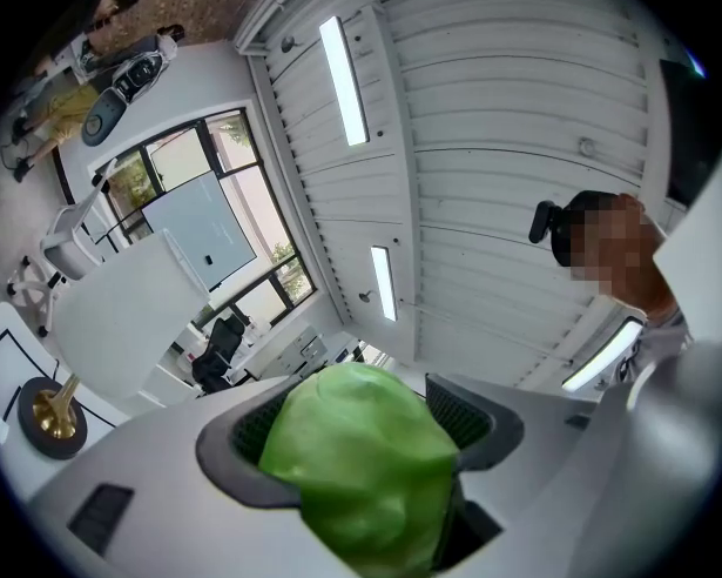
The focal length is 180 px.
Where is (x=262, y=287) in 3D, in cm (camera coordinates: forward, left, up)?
(286.6, 172.0, 3.5)

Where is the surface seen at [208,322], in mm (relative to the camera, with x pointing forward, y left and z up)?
(2233, 2374, -515)

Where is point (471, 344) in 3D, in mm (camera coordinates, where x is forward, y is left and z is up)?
(2308, -1624, -817)

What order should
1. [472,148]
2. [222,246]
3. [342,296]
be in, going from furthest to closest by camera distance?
[342,296] > [222,246] > [472,148]

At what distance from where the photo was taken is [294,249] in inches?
125.61

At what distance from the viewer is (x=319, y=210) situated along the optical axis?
2639 millimetres

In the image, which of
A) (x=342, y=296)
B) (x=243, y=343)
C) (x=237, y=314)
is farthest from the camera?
(x=342, y=296)

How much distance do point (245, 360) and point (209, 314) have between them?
96.0 centimetres

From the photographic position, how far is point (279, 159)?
2.125 meters

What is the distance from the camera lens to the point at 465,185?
124.5 cm

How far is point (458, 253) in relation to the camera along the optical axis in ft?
5.495

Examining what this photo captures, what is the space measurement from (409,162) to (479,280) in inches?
53.10

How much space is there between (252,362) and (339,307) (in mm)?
2156

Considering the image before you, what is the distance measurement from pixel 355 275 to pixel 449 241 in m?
1.786

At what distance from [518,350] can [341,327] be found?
366.4 cm

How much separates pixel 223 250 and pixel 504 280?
3.074 meters

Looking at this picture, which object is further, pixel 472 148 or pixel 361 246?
pixel 361 246

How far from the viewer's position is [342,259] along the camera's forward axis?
3.061 m

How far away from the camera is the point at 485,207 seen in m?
1.249

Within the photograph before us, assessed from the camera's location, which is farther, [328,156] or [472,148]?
[328,156]

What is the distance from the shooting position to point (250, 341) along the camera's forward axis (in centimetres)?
227.5

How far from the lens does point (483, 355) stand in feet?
7.399

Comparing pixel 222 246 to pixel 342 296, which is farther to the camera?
pixel 342 296
